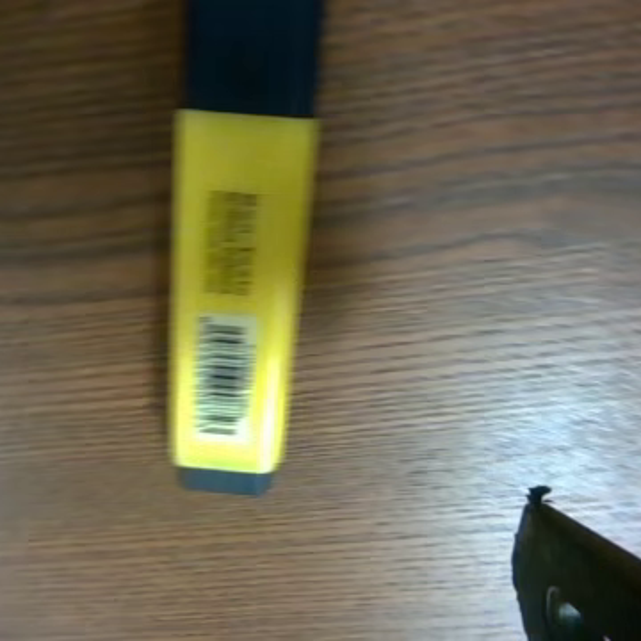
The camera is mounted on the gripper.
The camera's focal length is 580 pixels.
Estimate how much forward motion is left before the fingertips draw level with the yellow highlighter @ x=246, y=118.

3.6 centimetres

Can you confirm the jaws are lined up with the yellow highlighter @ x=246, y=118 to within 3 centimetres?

no

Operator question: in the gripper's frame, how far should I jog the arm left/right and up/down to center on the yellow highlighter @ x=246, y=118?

left 0.1 centimetres and up 6.1 centimetres

